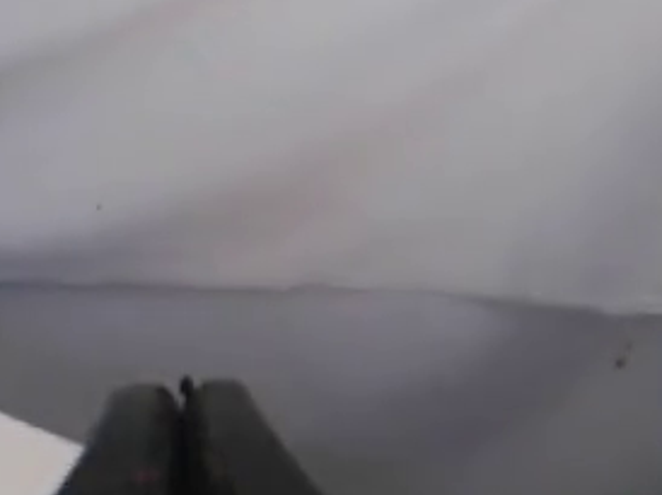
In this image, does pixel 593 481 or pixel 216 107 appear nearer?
pixel 216 107

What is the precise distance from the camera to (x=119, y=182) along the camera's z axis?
0.945m

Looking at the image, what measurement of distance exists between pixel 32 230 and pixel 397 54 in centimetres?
32.5

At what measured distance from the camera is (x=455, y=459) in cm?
116.6

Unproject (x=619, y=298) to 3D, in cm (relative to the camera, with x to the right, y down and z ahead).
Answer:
(24.8, 4.3, 108.9)

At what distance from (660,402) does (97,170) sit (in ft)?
1.886

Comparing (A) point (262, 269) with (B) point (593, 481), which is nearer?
(A) point (262, 269)

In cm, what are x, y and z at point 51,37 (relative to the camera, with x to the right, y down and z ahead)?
(-20.8, -15.8, 86.9)

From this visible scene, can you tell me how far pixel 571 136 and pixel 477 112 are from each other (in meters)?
0.082

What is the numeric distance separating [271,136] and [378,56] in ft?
0.342

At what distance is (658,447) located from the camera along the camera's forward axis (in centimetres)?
119.2

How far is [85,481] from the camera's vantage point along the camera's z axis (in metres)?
0.093

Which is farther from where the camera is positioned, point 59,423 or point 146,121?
point 59,423

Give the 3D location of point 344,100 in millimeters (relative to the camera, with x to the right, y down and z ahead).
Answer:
(10, -117, 949)

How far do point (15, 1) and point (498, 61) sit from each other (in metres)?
0.376

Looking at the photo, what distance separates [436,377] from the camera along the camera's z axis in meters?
1.116

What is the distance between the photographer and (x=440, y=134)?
980 millimetres

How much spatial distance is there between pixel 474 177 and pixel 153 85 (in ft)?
0.917

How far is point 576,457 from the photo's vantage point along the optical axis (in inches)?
46.73

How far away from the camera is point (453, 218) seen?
102.4cm

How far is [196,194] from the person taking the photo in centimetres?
96.8
